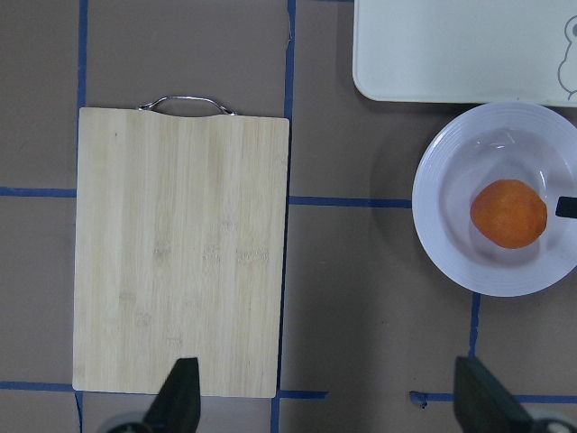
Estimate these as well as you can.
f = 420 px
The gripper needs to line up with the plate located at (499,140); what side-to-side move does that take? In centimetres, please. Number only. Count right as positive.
+22.7
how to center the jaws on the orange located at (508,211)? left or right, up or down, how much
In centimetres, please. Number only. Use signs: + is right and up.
[+21.5, +3.2]
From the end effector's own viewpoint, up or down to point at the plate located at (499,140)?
up
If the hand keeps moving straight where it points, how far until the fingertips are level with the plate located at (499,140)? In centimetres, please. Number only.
34.1
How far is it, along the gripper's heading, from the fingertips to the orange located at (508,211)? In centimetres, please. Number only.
28.9
